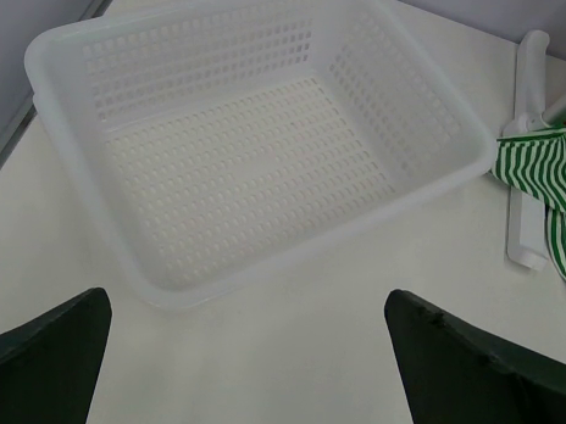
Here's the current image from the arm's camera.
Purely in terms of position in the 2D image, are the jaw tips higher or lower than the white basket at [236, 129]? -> lower
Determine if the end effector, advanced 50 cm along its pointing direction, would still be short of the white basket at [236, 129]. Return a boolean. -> false
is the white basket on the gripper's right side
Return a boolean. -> false
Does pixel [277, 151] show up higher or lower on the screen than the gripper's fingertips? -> higher
